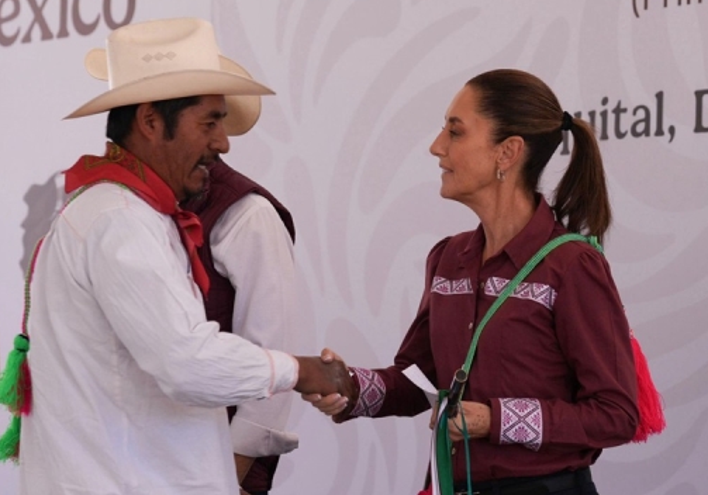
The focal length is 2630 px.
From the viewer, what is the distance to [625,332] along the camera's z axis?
481 cm

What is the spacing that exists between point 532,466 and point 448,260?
613 millimetres

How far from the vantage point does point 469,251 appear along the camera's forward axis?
5.14 metres

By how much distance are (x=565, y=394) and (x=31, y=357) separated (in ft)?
3.23

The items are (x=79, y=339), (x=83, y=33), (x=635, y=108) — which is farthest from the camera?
(x=83, y=33)

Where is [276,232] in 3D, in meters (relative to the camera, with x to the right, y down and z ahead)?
(-0.17, -0.03, 5.69)

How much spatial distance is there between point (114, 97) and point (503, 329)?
0.82 meters

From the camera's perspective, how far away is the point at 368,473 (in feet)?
26.6

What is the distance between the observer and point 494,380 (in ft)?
15.8

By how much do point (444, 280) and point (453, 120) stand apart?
32 cm

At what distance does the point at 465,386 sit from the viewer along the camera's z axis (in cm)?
493

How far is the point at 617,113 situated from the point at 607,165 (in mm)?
147

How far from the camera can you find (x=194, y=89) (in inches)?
190

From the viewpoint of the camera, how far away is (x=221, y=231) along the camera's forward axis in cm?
566

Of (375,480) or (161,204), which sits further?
(375,480)

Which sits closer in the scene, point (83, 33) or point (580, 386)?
point (580, 386)

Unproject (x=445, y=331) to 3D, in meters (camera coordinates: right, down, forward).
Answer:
(0.18, 0.16, 5.05)

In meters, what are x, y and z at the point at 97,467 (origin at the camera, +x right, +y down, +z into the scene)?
(-0.44, 0.38, 4.53)

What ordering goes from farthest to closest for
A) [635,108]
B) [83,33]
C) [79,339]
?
[83,33]
[635,108]
[79,339]

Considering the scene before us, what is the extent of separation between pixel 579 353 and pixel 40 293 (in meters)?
0.97

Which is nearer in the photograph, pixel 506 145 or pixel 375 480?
pixel 506 145

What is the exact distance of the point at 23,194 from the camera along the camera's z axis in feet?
32.4

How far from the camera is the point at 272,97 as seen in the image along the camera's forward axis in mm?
8677
